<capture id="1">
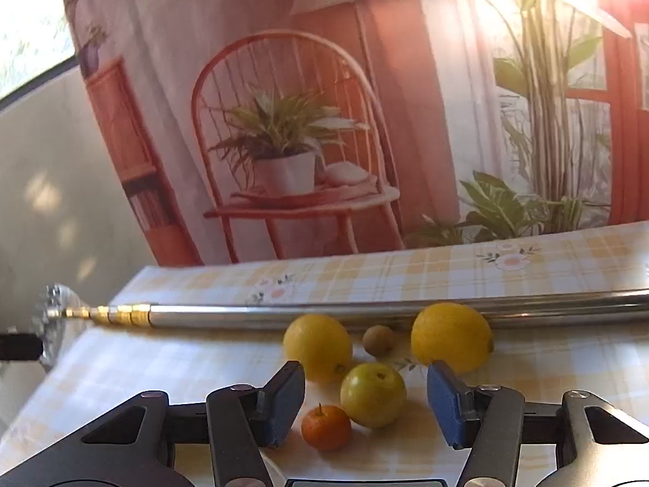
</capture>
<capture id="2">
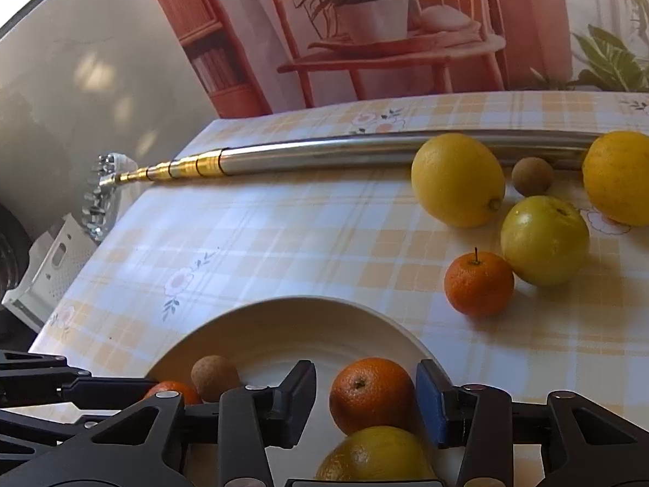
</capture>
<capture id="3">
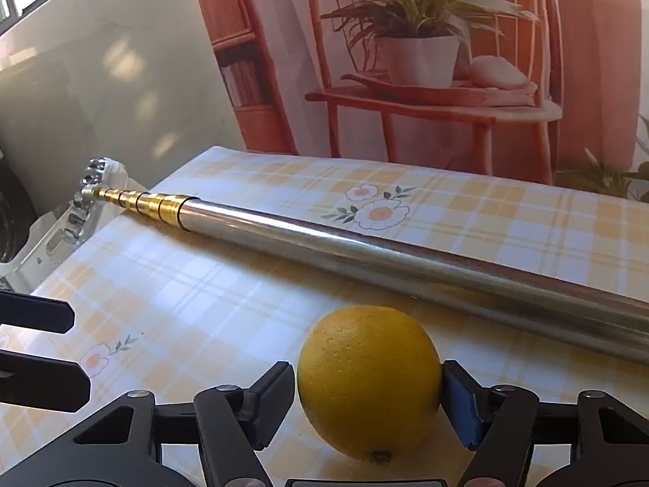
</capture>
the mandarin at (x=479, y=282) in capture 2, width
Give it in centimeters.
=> The mandarin at (x=479, y=282) in capture 2: about 3.6 cm.
